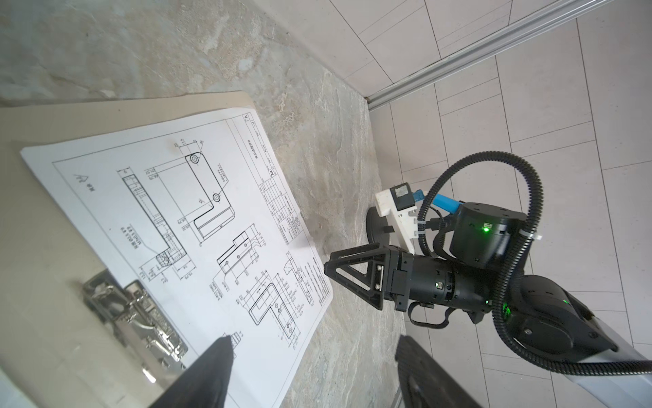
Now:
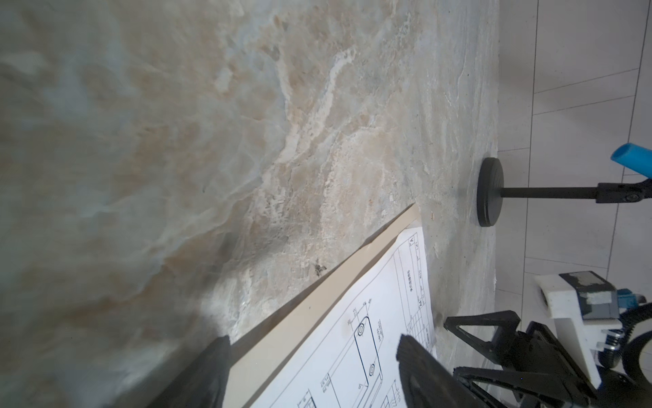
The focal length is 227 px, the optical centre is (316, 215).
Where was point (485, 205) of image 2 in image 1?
[373, 231]
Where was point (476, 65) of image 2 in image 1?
[353, 141]
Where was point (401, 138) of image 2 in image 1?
[288, 164]
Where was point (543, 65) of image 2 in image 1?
[403, 149]
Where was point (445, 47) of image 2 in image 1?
[322, 126]
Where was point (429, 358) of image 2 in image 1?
on the gripper
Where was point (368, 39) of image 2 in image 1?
[261, 110]
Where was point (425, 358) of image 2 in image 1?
on the gripper
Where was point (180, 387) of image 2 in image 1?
on the gripper
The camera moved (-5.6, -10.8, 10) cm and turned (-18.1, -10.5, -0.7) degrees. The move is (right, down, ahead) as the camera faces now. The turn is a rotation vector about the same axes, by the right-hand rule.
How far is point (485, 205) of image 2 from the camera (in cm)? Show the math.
Match in image 1: (373, 231)
Lens distortion: small
Without the rotation = (373, 231) rotated by (18.1, 10.5, 0.7) degrees = (423, 158)
Shift in x = 423 − 485 = -62 px
Pixels from centre = 423 − 316 = 107 px
Depth = (focal length × move right − pixels from centre × move ahead) / shift = (227 × (-5.6) − 107 × 10) / (-62) = (-1271.2 − 1070) / (-62) = -2341.2 / (-62) = 37.8 cm
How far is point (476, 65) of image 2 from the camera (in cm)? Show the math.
Match in image 1: (353, 141)
Lens distortion: small, but non-square pixels can throw off triangulation
Estimated depth ≈ 33.3 cm
